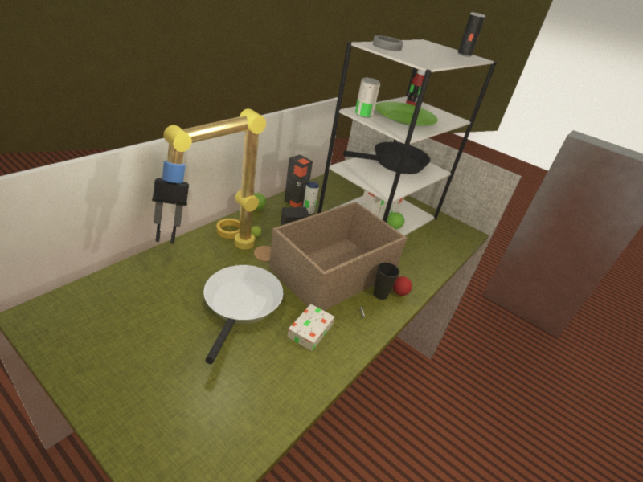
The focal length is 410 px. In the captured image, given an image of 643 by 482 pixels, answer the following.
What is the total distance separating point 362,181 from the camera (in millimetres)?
1551

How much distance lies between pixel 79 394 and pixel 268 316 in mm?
514

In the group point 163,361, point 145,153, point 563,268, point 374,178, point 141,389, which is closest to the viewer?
point 141,389

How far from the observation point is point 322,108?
78.72 inches

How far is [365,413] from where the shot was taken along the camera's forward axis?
201.3 cm

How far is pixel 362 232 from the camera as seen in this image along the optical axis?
1.557m

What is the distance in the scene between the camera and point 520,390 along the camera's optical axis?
227.2 cm

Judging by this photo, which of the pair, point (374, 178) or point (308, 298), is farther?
point (374, 178)

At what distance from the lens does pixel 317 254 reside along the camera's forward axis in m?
1.528

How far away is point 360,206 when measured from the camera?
1526 millimetres

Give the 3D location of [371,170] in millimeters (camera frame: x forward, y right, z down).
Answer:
(1643, 202, -282)

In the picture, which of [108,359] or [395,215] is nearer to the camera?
[108,359]

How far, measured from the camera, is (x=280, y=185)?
2.036 m

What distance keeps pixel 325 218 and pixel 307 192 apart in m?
0.259

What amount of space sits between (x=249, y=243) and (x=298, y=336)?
449 millimetres

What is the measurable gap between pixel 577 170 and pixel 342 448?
1.882m

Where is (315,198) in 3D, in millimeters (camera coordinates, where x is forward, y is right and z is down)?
(1701, -25, -179)
